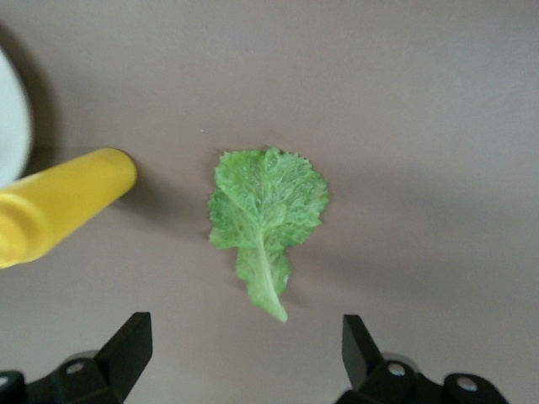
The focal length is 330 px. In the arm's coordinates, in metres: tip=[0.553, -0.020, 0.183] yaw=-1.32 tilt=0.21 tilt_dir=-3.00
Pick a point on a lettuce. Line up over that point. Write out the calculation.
Lettuce: at (268, 201)
Spot straight below the gripper: (262, 213)
Error right in the image ≈ 0.005 m
Error up in the image ≈ 0.011 m
Image right, in the arm's axes = (cos(yaw), sin(yaw)) = (cos(-1.32), sin(-1.32)) = (0.248, -0.969)
Image up, in the arm's axes = (-sin(yaw), cos(yaw)) = (0.969, 0.248)
Move = error right × image right + error up × image up = 0.005 × (0.248, -0.969) + 0.011 × (0.969, 0.248) = (0.012, -0.002) m
New position = tip + move = (0.553, -0.020) + (0.012, -0.002) = (0.565, -0.022) m
Length of the move = √(0.012² + (-0.002)²) = 0.012 m
Lined up before moving (within 0.02 m)? 0.012 < 0.02, so yes
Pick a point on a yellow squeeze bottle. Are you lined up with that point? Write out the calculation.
Yellow squeeze bottle: at (45, 205)
Spot straight below the gripper: (262, 213)
Error right in the image ≈ -0.131 m
Error up in the image ≈ 0.045 m
Image right, in the arm's axes = (cos(yaw), sin(yaw)) = (cos(-1.32), sin(-1.32)) = (0.248, -0.969)
Image up, in the arm's axes = (-sin(yaw), cos(yaw)) = (0.969, 0.248)
Move = error right × image right + error up × image up = -0.131 × (0.248, -0.969) + 0.045 × (0.969, 0.248) = (0.011, 0.138) m
New position = tip + move = (0.553, -0.020) + (0.011, 0.138) = (0.564, 0.118) m
Length of the move = √(0.011² + 0.138²) = 0.138 m
Lined up (within 0.02 m)? 0.138 ≥ 0.02, so no
